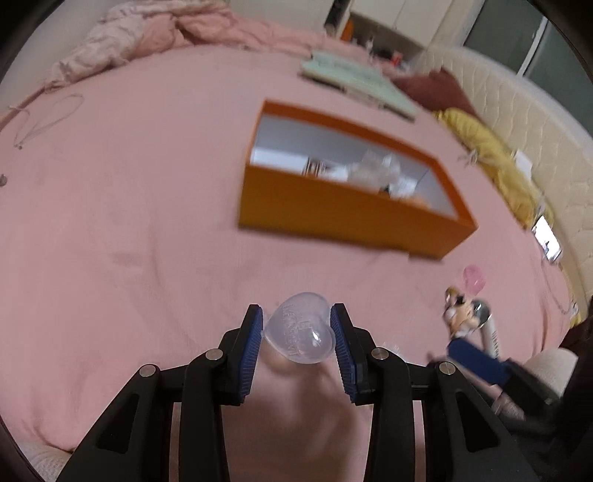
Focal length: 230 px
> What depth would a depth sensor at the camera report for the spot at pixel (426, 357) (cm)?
15.1 cm
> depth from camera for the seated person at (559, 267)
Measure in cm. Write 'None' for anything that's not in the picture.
None
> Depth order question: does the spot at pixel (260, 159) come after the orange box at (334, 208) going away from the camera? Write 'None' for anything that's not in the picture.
yep
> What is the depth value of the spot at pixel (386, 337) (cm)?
15.3 cm
